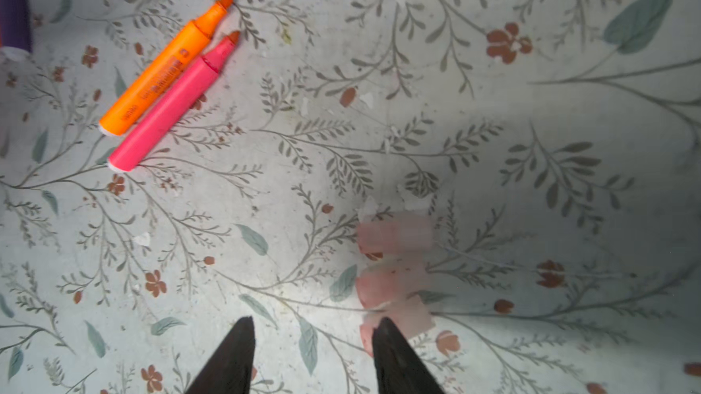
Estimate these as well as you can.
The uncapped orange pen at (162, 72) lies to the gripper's left.
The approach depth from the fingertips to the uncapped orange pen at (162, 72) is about twelve centimetres.
